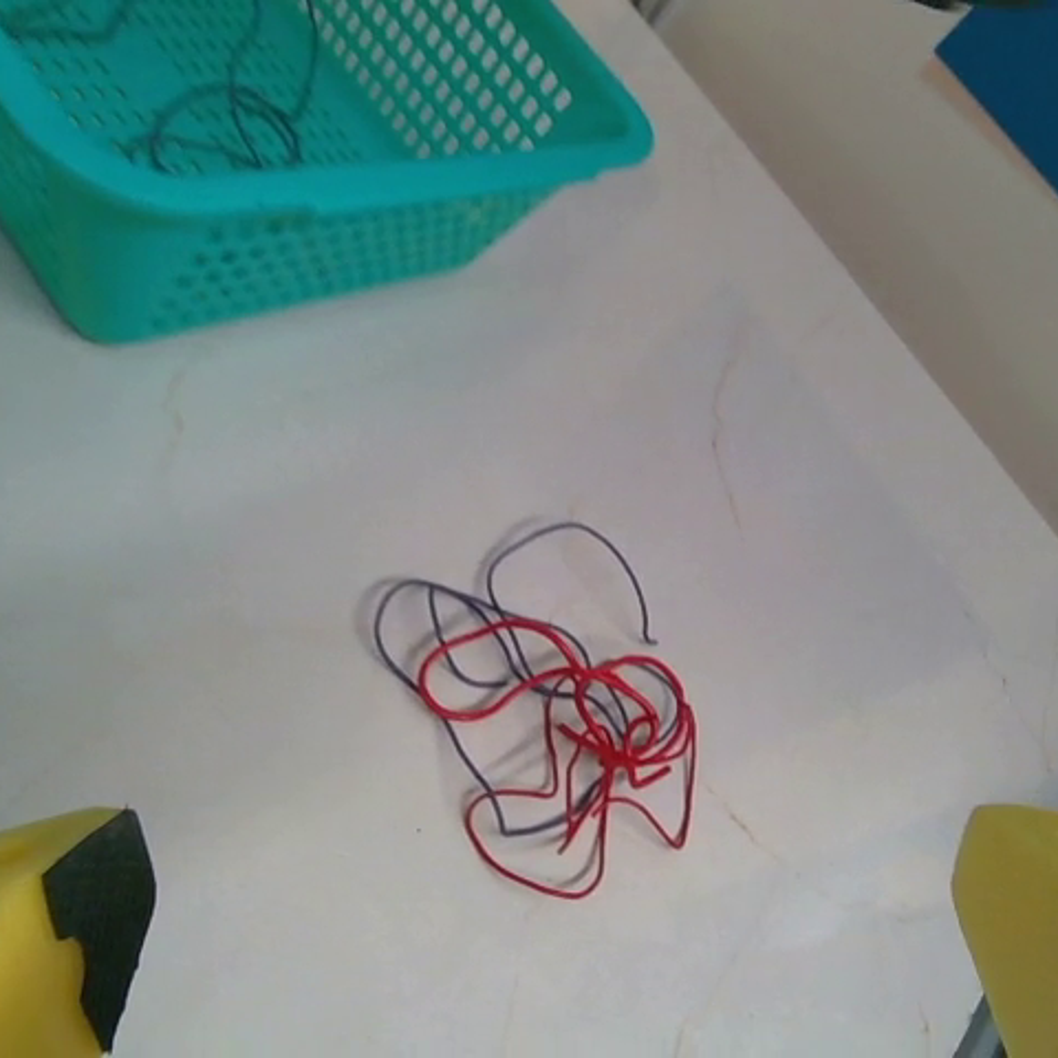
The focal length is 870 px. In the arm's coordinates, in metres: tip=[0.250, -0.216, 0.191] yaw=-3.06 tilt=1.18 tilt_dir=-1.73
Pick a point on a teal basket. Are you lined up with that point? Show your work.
Teal basket: pixel (186, 197)
Where the gripper would land if it went straight down: (194, 1046)
Offset right in the image ≈ -0.066 m
Offset up in the image ≈ 0.167 m
Image right, in the arm's axes = (cos(yaw), sin(yaw)) = (cos(-3.06), sin(-3.06)) = (-0.997, -0.082)
Image up, in the arm's axes = (-sin(yaw), cos(yaw)) = (0.082, -0.997)
Move = offset right * image right + offset up * image up = -0.066 * (-0.997, -0.082) + 0.167 * (0.082, -0.997) = (0.079, -0.161) m
Goal = tip + move = (0.250, -0.216) + (0.079, -0.161) = (0.329, -0.377) m
Distance to move = sqrt(0.079^2 + (-0.161)^2) = 0.179 m
Lined up (within 0.02 m)? 0.179 >= 0.02, so no
